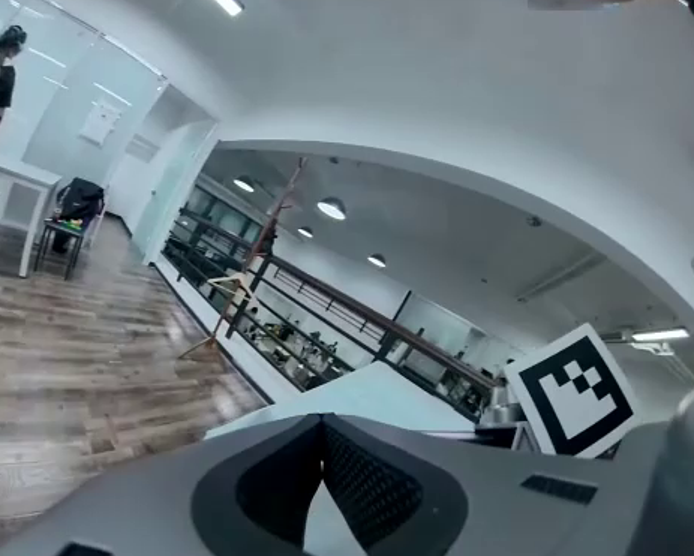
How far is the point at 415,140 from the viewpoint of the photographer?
1.636m

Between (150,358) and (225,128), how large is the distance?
3274 mm

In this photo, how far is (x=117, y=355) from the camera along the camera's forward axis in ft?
2.984

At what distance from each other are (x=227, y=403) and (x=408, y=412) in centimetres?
114.2

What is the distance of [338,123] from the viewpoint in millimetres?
1987

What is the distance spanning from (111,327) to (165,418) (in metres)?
0.871

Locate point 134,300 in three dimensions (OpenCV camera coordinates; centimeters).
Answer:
(-193.7, 16.2, 155.6)

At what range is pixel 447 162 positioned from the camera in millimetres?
1498

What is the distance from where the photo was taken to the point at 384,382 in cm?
90.4

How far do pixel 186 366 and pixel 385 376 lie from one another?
52.49 inches

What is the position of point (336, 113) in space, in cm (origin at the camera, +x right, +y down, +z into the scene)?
(-6.5, -164.8, 204.2)

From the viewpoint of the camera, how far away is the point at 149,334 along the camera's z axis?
51.27 inches

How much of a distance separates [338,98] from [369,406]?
2725mm

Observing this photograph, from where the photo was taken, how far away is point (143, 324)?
135.7 centimetres

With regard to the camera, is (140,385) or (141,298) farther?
(141,298)

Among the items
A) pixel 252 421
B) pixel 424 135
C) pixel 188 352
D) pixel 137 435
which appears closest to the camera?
pixel 252 421

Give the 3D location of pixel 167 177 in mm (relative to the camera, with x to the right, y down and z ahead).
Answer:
(-2739, -1664, 2805)

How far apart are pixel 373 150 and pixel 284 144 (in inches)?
45.34

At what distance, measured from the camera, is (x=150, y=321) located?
1.462 metres

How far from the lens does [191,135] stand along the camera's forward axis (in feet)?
9.502

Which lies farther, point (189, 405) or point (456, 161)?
point (456, 161)

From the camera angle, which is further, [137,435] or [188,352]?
[188,352]

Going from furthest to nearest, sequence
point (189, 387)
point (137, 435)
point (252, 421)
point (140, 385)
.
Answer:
point (189, 387) > point (140, 385) > point (137, 435) > point (252, 421)
